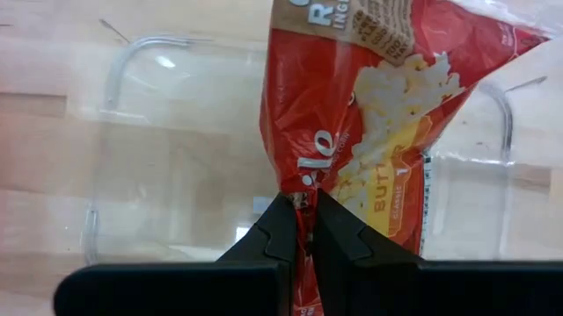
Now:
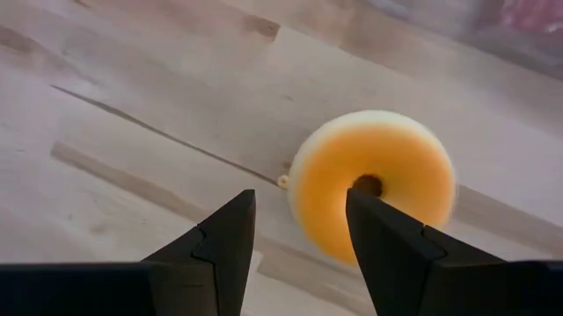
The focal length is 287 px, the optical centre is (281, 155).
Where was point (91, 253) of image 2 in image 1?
out of view
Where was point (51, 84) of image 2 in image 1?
out of view
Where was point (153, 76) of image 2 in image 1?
out of view
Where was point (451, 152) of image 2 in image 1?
out of view
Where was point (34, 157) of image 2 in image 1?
out of view
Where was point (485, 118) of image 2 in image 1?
out of view
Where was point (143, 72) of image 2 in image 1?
out of view
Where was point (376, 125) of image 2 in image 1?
out of view
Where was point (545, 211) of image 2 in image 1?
out of view
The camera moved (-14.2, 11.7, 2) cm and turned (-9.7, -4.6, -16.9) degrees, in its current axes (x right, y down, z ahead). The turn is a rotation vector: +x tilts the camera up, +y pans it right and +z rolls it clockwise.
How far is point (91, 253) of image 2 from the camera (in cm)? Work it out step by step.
Same point in image 1: out of view, so can't triangulate
Depth by eye ~ 19.3 cm
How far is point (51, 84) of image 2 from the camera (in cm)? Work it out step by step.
Same point in image 1: out of view, so can't triangulate
Depth by eye ~ 18.3 cm
